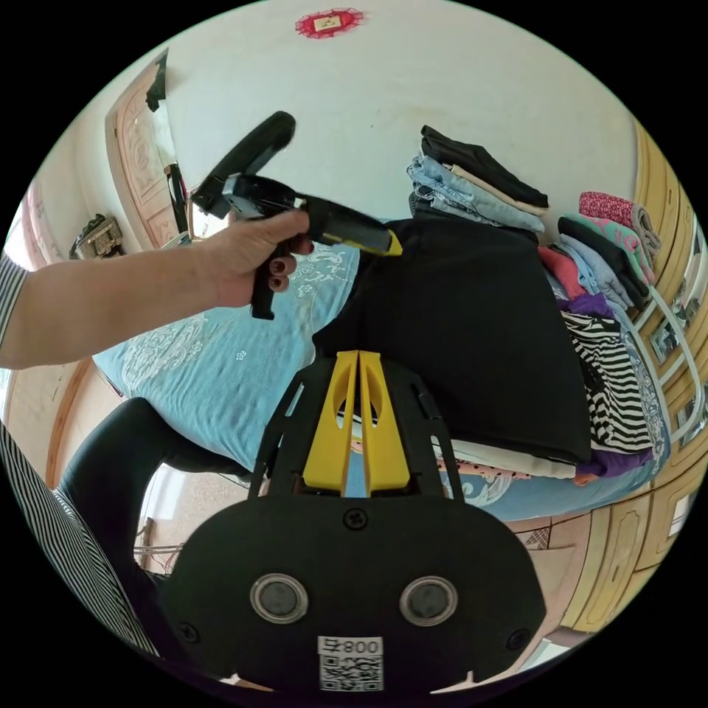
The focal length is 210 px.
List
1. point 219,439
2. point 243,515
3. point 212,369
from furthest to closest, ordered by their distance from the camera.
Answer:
point 212,369, point 219,439, point 243,515

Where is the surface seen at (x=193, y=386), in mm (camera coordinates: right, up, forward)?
(-350, -56, 359)

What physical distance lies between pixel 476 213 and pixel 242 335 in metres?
0.693

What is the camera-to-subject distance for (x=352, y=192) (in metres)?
0.806

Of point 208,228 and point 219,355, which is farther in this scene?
point 208,228

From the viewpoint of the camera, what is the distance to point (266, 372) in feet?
1.227

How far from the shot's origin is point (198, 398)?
345 mm

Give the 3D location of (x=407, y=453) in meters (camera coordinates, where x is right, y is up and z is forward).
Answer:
(0.018, -0.033, 0.068)

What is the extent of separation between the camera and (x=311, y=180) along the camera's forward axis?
0.778m

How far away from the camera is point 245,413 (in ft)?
1.082

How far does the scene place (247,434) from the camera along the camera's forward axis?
31.2cm

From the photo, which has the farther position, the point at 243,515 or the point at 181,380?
the point at 181,380

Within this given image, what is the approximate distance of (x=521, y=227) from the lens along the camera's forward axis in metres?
0.420

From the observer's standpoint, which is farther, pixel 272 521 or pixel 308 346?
pixel 308 346

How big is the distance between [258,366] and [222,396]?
9.4 centimetres

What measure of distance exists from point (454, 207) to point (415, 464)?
642 mm

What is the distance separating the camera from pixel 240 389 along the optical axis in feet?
1.167

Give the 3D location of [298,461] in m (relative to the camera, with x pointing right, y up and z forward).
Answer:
(-0.020, -0.034, 0.064)

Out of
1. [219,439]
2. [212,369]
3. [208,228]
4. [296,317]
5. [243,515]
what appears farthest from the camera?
[208,228]

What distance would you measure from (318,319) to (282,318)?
92 mm

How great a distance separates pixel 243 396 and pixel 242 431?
6.5 cm

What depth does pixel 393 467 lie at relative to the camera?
0.064 meters

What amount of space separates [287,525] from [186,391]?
1.543 ft
